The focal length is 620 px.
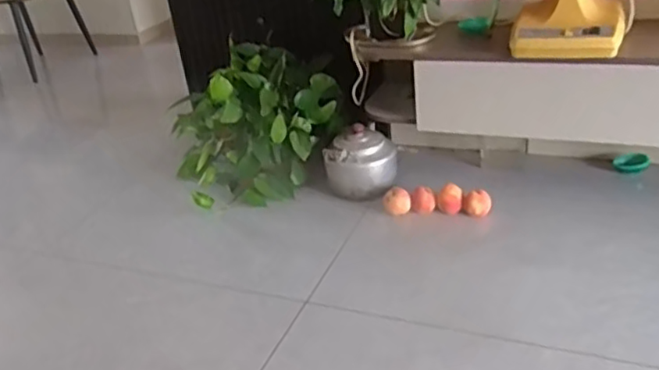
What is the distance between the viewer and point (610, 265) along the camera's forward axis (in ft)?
4.462

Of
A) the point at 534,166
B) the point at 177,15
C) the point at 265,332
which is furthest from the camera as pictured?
the point at 177,15

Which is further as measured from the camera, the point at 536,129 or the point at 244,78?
the point at 244,78

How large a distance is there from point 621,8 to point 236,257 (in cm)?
108.8

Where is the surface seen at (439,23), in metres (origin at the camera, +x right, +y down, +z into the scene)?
(0.285, -0.421, 1.614)

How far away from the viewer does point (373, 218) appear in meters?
1.608

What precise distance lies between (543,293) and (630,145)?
0.554 meters

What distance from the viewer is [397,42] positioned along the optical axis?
61.97 inches

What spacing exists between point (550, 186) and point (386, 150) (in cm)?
43.5

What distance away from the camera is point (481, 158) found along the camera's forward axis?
5.906 ft

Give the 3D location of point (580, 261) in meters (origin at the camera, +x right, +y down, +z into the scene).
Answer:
(0.558, 0.171, 1.381)

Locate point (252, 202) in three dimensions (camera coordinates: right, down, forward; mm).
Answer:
(-213, 49, 1718)

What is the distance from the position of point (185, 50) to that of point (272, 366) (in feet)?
4.490

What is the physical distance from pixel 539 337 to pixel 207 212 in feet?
3.150

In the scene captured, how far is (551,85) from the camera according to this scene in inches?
61.11

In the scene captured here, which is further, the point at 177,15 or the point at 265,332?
the point at 177,15

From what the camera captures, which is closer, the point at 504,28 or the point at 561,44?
the point at 561,44

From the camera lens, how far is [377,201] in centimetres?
167.2

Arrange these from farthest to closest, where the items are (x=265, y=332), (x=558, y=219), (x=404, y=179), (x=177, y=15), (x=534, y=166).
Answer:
1. (x=177, y=15)
2. (x=404, y=179)
3. (x=534, y=166)
4. (x=558, y=219)
5. (x=265, y=332)

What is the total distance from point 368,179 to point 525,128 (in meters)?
0.434

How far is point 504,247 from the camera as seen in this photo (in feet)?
4.754

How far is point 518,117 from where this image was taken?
1621 millimetres

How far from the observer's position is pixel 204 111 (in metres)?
1.818
